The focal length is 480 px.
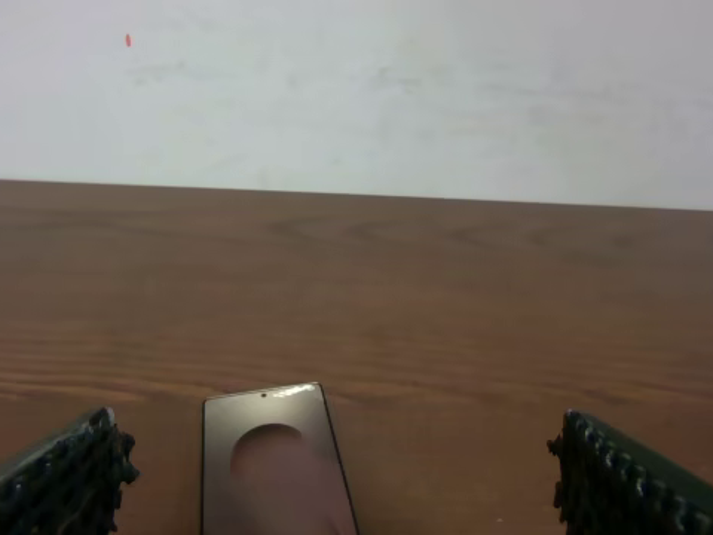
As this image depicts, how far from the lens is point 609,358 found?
0.372 m

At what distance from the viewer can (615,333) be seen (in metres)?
0.400

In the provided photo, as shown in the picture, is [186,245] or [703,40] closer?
[186,245]

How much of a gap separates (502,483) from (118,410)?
0.769 ft

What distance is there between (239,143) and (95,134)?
16.9 centimetres

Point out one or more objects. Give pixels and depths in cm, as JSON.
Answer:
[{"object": "pale wall", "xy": [349, 89], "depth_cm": 55.9}]

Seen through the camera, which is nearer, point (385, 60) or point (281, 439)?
point (281, 439)

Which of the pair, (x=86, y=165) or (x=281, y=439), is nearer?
(x=281, y=439)

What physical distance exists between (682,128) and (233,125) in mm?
569

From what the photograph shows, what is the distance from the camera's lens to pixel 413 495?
26.4 cm

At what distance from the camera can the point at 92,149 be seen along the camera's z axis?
0.575m

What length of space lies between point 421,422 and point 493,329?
122 mm

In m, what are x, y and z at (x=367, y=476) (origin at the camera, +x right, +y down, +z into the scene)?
(0.006, 0.118, 0.271)

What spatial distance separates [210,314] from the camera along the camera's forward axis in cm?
38.3

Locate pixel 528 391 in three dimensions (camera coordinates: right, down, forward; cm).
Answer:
(12.0, 8.7, 33.7)

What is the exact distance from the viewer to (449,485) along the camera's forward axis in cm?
27.1

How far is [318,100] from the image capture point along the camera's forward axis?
56.2cm

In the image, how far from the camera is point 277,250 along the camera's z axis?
1.557 feet
